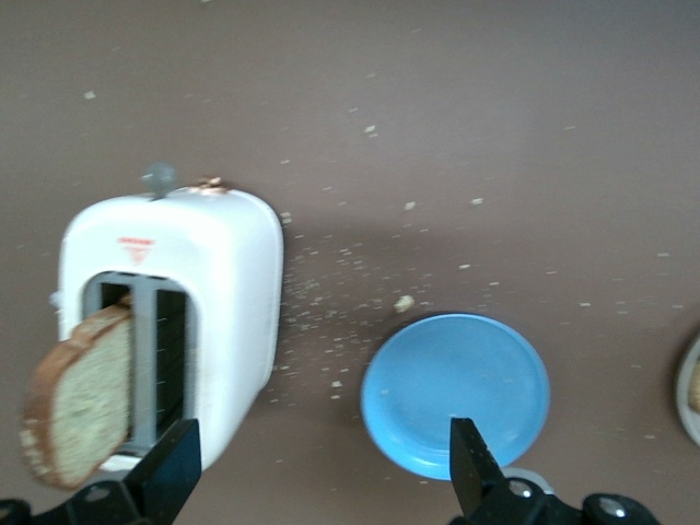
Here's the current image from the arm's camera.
> In the camera's view, would moving the gripper a little to the right bring it sideways nearer to the toaster?
no
> Is the toaster less or more of a hazard to an arm working on the right side of the view than to one on the left?
less
